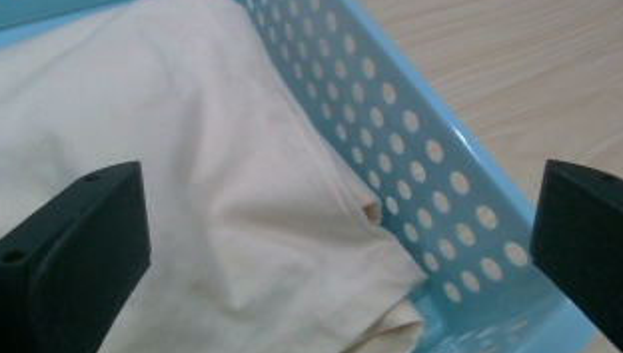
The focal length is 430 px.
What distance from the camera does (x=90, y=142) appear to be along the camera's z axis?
0.559 ft

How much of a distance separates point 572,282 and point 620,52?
315mm

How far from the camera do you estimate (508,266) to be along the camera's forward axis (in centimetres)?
15.5

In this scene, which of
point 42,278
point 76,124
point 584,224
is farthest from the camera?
point 76,124

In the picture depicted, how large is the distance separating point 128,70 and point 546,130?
0.245 metres

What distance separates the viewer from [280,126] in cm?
20.6

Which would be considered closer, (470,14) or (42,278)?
(42,278)

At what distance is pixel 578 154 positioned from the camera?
0.268 metres

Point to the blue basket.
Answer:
(432, 160)

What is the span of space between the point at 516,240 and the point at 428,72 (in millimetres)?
161

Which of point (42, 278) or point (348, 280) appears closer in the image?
point (42, 278)

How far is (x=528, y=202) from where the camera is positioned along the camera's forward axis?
144mm

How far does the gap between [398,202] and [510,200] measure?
0.061 meters

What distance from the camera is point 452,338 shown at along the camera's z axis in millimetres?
185

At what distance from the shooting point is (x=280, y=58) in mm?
249

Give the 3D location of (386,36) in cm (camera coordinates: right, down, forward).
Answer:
(3.0, -5.6, 17.2)

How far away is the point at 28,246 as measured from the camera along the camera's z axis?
61 mm

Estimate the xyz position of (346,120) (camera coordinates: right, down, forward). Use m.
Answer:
(0.017, -0.027, 0.211)
